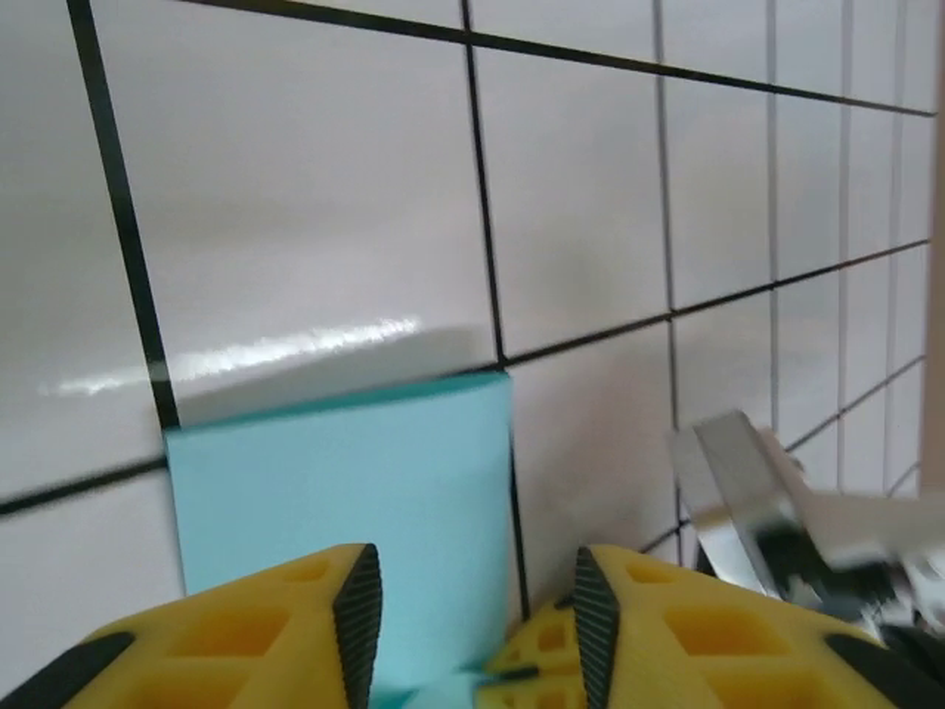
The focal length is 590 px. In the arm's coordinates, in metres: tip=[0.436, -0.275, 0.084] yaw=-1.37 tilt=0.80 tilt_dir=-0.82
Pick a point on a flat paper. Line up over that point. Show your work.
Flat paper: pixel (340, 488)
Going straight down, the gripper lands at: (293, 478)
Gap right in the picture ≈ 0.012 m
Gap up in the picture ≈ -0.005 m
Picture right, in the arm's axes = (cos(yaw), sin(yaw)) = (cos(-1.37), sin(-1.37)) = (0.199, -0.980)
Picture up, in the arm's axes = (-sin(yaw), cos(yaw)) = (0.980, 0.199)
Move = gap right × picture right + gap up × picture up = 0.012 × (0.199, -0.980) + (-0.005) × (0.980, 0.199) = (-0.003, -0.013) m
Target = tip + move = (0.436, -0.275) + (-0.003, -0.013) = (0.433, -0.288) m
Length of the move = √((-0.003)² + (-0.013)²) = 0.013 m
Lined up to begin with (within 0.02 m)? 0.013 < 0.02, so yes
